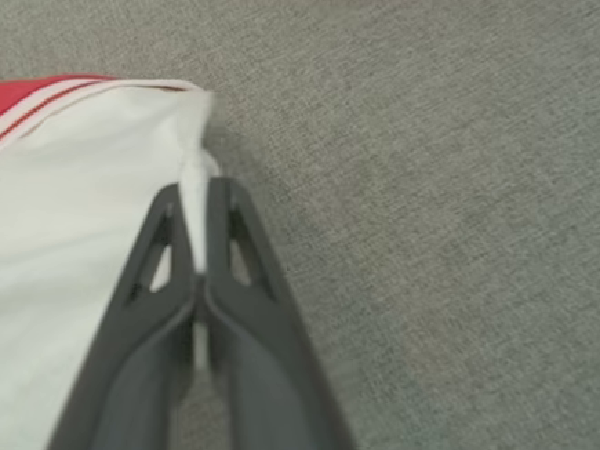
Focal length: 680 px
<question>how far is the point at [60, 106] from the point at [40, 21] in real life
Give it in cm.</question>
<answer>It's about 12.3cm.</answer>
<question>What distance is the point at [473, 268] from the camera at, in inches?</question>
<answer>It's roughly 7.0in from the lens.</answer>
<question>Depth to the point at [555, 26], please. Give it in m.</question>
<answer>That's 0.204m.</answer>
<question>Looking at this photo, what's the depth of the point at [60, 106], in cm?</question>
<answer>I'd estimate 16.5cm.</answer>
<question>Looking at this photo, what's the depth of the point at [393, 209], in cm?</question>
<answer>That's 18.9cm.</answer>
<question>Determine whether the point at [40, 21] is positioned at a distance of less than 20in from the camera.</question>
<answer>Yep</answer>
